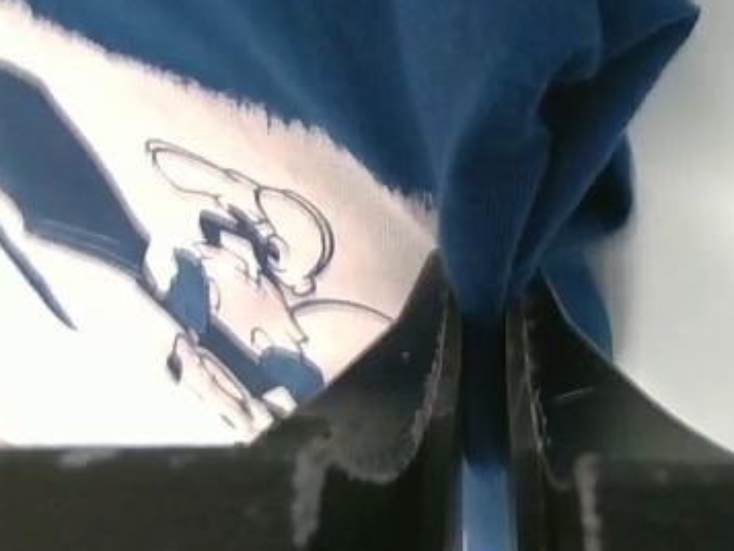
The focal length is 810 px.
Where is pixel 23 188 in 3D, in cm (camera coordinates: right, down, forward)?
(-10.2, -2.7, 25.9)

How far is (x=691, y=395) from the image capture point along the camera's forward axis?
187mm

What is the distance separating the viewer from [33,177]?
0.824ft

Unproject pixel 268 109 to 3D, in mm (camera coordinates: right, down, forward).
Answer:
(-21, -36, 179)

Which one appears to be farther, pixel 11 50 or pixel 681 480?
pixel 11 50

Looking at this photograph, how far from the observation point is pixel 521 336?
0.12 m

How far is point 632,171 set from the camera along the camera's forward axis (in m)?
0.15

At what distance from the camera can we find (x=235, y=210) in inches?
7.92

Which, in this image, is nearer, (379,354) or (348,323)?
(379,354)

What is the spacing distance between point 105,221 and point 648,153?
0.16m

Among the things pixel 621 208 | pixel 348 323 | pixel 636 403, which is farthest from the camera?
pixel 348 323

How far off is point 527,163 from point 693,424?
103mm

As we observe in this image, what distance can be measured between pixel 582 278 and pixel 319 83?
0.231 ft

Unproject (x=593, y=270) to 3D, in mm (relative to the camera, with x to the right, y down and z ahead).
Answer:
(51, -1, 176)

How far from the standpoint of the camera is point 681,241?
15.8 centimetres

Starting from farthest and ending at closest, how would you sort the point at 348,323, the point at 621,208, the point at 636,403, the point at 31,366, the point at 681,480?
the point at 31,366, the point at 348,323, the point at 621,208, the point at 636,403, the point at 681,480

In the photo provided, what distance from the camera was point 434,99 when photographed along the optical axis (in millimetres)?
139

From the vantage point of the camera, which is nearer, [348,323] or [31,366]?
[348,323]

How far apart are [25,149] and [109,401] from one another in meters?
0.16

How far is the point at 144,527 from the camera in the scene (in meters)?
0.04

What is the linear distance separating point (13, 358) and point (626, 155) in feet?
1.17

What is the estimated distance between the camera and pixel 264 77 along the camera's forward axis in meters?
0.17

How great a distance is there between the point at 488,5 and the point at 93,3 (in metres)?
0.10
